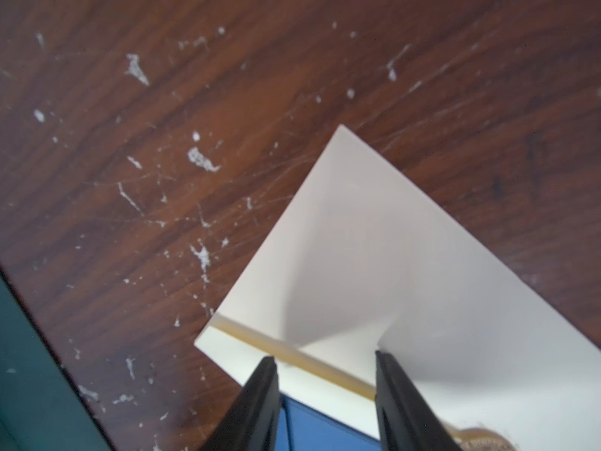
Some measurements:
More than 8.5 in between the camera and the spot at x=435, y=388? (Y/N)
N.

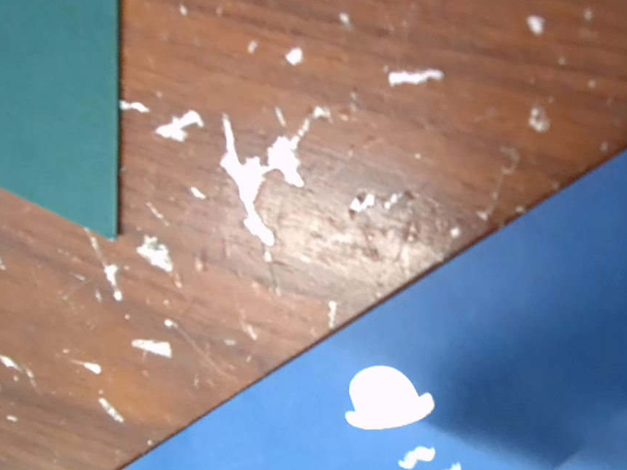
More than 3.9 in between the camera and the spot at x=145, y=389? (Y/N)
Y.

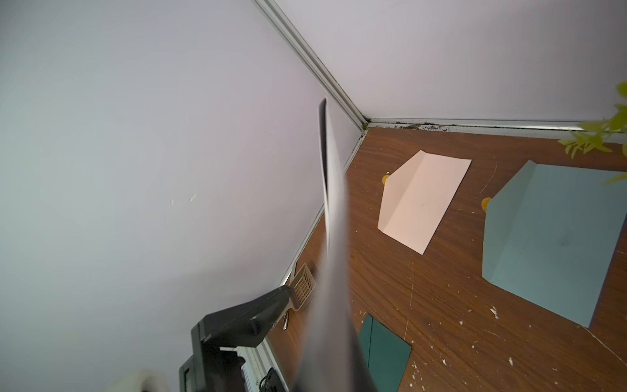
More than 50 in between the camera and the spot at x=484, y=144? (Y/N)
N.

